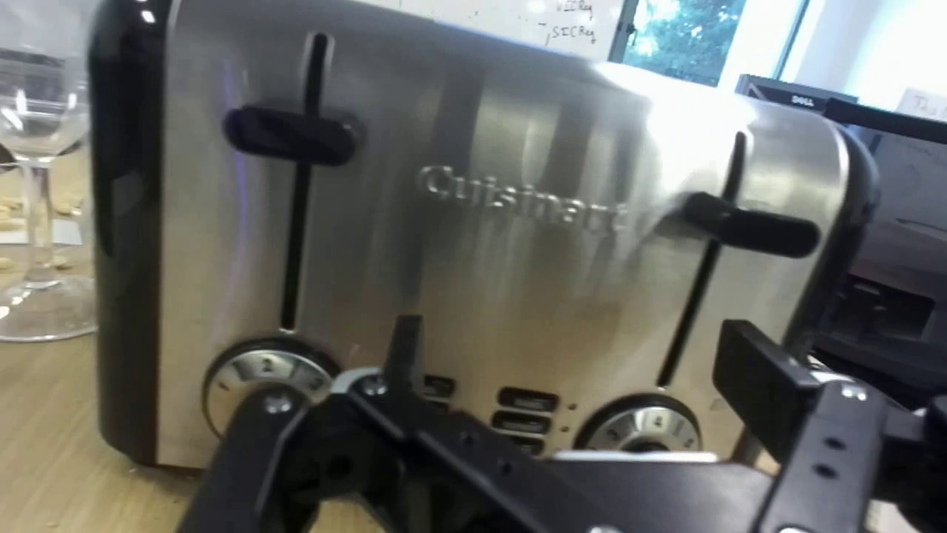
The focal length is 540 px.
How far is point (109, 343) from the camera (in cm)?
19.4
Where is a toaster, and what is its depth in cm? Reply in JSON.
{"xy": [370, 165], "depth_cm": 16.9}
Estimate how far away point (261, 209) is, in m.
0.172
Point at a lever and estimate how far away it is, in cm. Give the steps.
Location: (764, 232)
Edge pixels: (744, 249), (754, 210)
Span in the image = √((754 − 744)² + (249 − 210)²) = 40 px
Real span ≈ 1.2 cm
Depth = focal length × real span / span in the image = 540 × 1.2 / 40 = 16.2 cm
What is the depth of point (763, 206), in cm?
18.5
